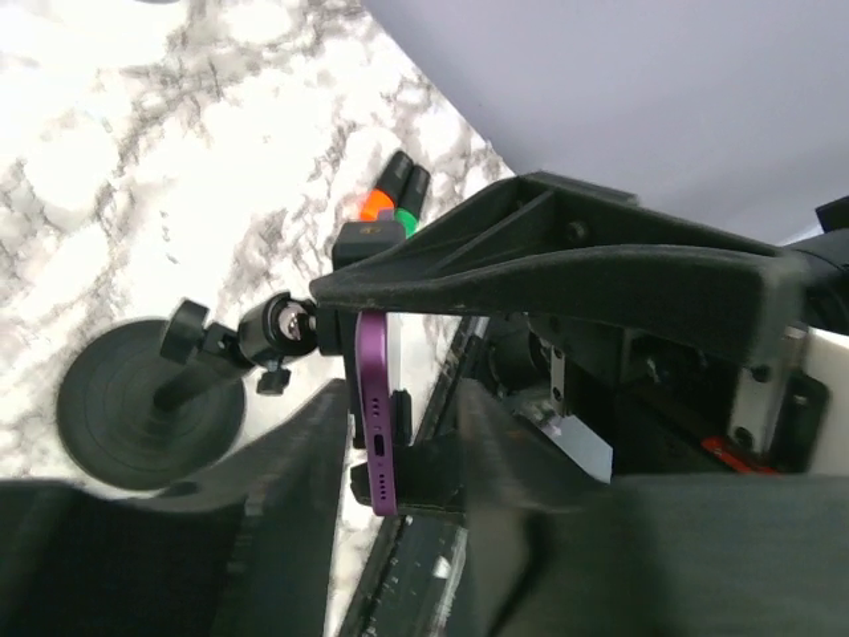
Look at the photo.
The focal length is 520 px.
With respect to the gripper tips, the lateral displacement of the purple-cased phone @ x=376, y=370 is 8 millimetres left.
